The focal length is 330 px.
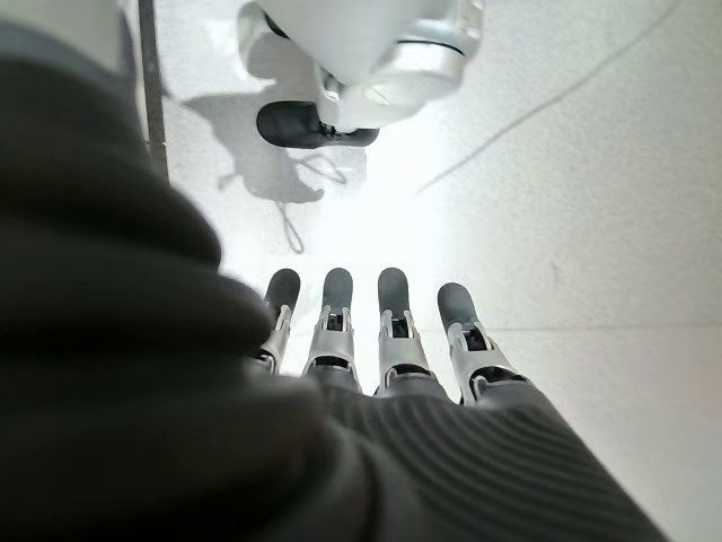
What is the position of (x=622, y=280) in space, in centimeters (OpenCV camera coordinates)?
(46.8, 1.0, 54.0)

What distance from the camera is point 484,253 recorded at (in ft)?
1.75

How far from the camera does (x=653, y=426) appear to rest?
1.918 feet

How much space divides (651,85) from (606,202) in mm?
185

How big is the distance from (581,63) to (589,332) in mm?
415

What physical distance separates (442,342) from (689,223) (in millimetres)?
436

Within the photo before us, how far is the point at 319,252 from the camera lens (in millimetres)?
534

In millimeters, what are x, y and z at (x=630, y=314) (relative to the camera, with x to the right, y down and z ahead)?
(490, 66, 550)

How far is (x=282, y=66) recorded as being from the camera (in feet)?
1.59

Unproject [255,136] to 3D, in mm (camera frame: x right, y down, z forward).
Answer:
(-114, -206, 502)

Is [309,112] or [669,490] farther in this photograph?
[669,490]

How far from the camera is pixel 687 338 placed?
21.93 inches

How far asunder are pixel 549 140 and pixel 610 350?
362 millimetres

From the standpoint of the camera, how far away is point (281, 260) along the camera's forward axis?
535 millimetres

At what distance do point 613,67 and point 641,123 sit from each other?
0.313ft

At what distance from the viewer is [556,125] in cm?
50.1

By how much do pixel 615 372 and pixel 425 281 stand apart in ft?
1.19

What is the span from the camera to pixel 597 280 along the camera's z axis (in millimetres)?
541

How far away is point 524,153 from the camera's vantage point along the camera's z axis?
0.51m
